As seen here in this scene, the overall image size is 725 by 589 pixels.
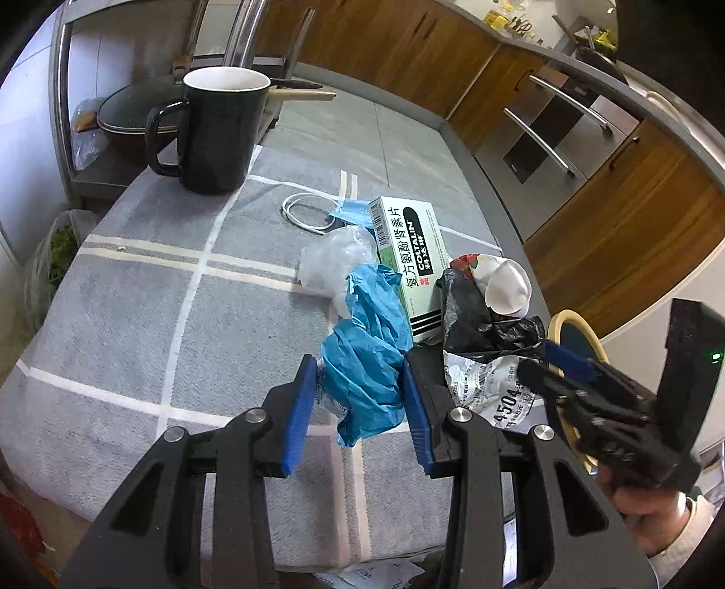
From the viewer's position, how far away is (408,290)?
0.222 m

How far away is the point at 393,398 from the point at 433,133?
164.9 cm

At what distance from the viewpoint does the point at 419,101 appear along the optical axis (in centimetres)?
127.8

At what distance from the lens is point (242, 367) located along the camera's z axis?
169 millimetres

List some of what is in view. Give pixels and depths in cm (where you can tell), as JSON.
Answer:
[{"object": "green-and-white medicine box", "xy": [403, 254], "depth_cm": 22.5}, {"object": "clear plastic bag", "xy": [335, 258]}, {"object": "coiled white cable", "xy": [304, 213]}, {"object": "black mug", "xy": [218, 132], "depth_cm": 17.8}, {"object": "blue face mask", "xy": [354, 213], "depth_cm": 27.4}, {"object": "grey checked tablecloth", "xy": [136, 317], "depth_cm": 14.9}]

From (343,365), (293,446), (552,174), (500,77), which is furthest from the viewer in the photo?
(500,77)

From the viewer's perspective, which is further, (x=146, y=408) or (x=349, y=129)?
(x=349, y=129)

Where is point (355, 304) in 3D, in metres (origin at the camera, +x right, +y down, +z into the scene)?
(-0.001, 0.003, 0.113)

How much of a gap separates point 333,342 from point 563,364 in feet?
0.637

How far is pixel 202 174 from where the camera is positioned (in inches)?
8.23

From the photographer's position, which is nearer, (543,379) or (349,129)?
(543,379)

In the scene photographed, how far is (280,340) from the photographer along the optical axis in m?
0.192

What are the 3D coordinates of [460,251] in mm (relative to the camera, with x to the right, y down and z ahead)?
(133, -60, 345)

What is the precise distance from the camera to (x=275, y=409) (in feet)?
0.264

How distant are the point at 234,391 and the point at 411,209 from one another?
206 millimetres

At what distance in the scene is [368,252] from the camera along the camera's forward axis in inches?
8.32

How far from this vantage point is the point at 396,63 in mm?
1080

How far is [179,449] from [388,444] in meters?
0.155
